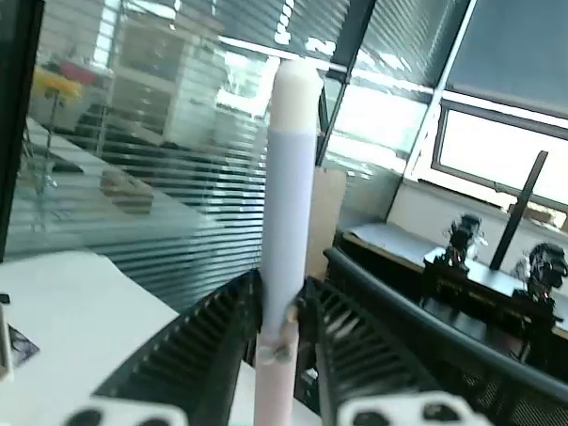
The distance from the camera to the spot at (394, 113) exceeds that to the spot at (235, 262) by 1.3 ft.
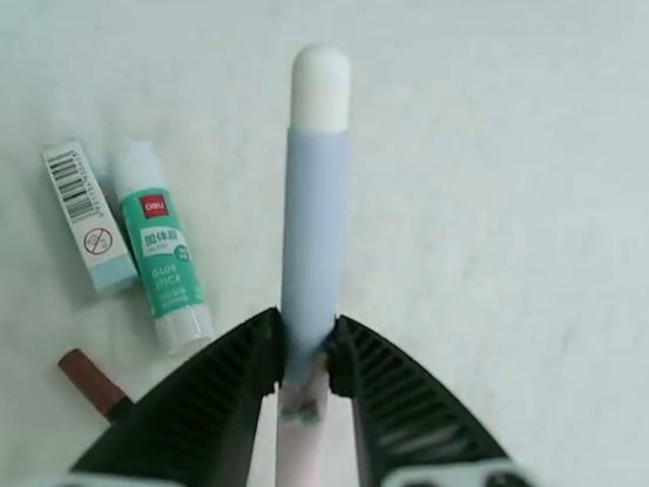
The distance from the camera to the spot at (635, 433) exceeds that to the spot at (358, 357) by 0.4 ft.
